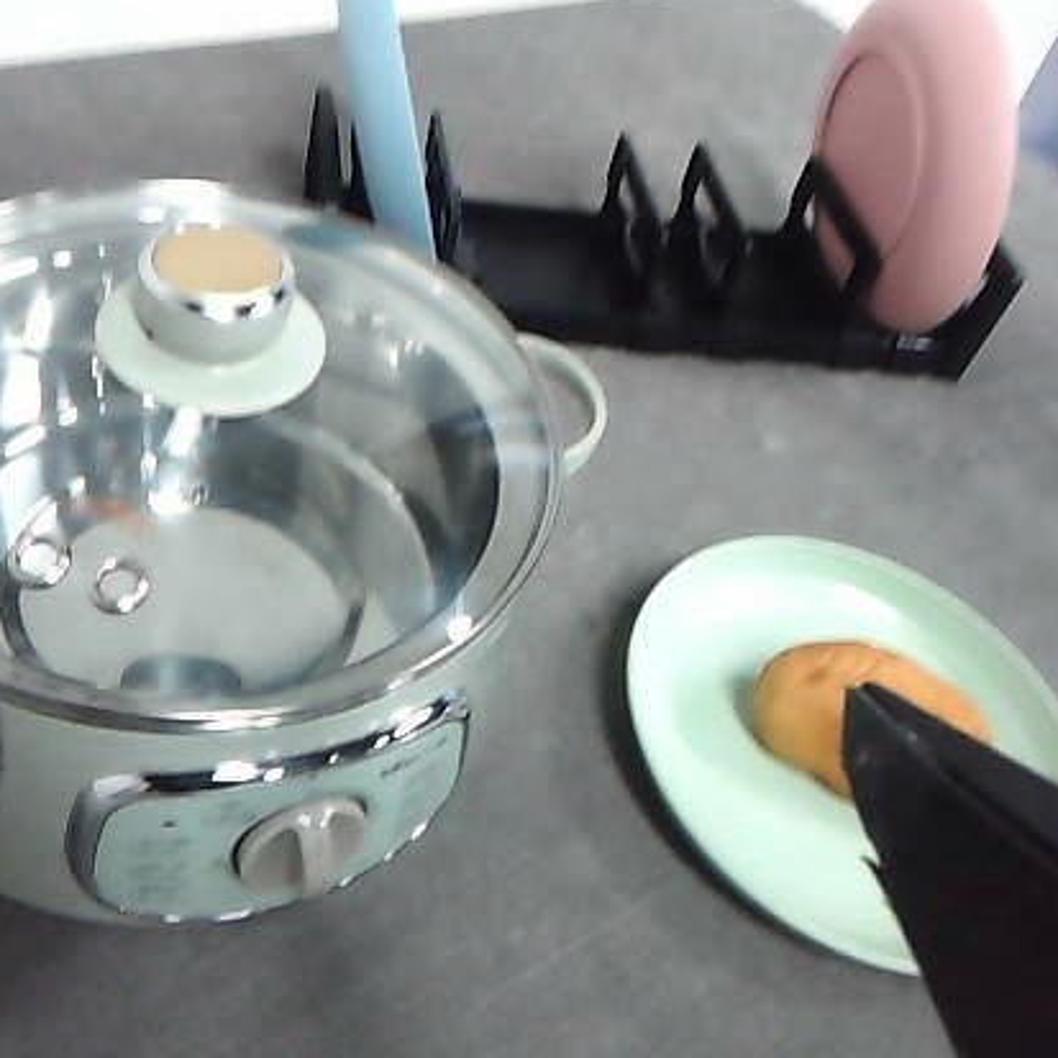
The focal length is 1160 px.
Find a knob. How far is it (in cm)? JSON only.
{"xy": [298, 851], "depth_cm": 32.6}
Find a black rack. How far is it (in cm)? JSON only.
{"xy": [692, 283], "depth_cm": 71.2}
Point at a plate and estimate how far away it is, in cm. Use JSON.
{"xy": [744, 598], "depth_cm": 55.4}
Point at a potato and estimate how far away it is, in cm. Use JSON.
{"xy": [805, 685], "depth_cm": 47.8}
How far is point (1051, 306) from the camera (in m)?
0.820
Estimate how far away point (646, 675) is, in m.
0.501
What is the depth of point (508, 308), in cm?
66.3
